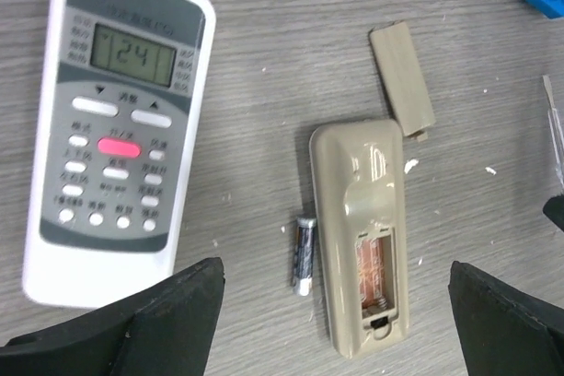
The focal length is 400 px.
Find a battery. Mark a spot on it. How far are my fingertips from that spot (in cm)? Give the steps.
Where the fingertips would meet: pixel (333, 271), depth: about 14.9 cm
Battery: pixel (305, 223), depth: about 20.3 cm
Ahead = object depth - fingertip depth = 20.3 - 14.9 = 5.4 cm
Right of the fingertips: about -1.5 cm
Down from the fingertips: about -1.8 cm
Straight-line distance = sqrt(ahead^2 + right^2 + down^2) = sqrt(5.4^2 + (-1.5)^2 + (-1.8)^2) = 5.9 cm
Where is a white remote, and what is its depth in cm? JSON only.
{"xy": [129, 46], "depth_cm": 14.6}
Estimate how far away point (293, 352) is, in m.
0.230
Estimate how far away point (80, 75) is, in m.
0.141
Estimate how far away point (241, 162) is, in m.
0.190
